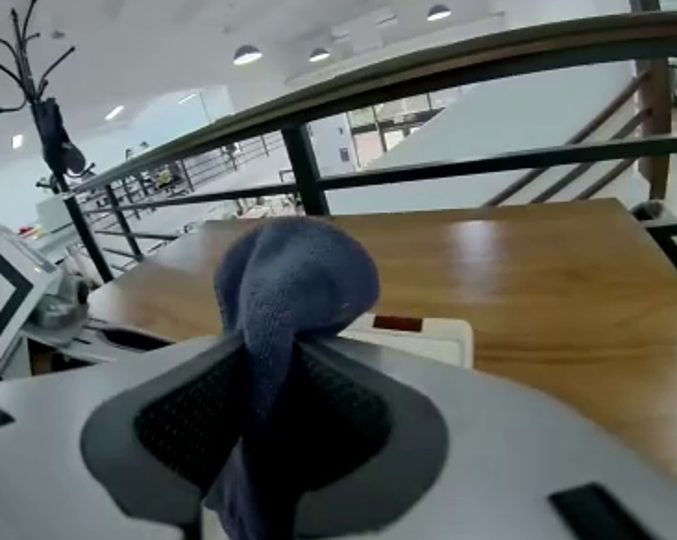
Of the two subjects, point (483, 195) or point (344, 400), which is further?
point (483, 195)

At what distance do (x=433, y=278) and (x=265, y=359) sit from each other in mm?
326

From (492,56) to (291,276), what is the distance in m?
0.547

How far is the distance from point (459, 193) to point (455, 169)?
1.374 m

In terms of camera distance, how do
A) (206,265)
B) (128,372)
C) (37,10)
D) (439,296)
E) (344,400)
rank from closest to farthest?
(128,372)
(344,400)
(439,296)
(206,265)
(37,10)

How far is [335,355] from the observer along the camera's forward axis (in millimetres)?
95

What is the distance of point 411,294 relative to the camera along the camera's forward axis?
0.370 meters

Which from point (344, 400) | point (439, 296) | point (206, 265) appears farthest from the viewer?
point (206, 265)

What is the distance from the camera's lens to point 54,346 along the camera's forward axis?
0.111 metres

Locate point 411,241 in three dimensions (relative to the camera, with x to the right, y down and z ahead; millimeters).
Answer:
(121, -44, 474)

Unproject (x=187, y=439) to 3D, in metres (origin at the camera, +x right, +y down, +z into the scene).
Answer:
(-0.043, 0.056, 0.078)

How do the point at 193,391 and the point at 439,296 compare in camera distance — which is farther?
the point at 439,296

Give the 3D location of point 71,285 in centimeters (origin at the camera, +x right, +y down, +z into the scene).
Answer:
(-19.0, 2.4, 15.1)

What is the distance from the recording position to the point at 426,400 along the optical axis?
0.248 feet

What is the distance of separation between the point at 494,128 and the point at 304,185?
1.683 metres

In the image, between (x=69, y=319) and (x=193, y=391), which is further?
(x=69, y=319)

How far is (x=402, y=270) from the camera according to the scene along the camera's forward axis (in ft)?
1.362

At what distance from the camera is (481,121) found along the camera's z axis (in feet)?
5.660

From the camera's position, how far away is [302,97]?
0.557 meters

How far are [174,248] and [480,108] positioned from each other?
2046mm

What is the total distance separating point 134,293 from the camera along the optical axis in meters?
0.513

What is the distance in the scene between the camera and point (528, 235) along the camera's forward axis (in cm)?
40.5

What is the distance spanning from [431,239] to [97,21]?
5548 millimetres
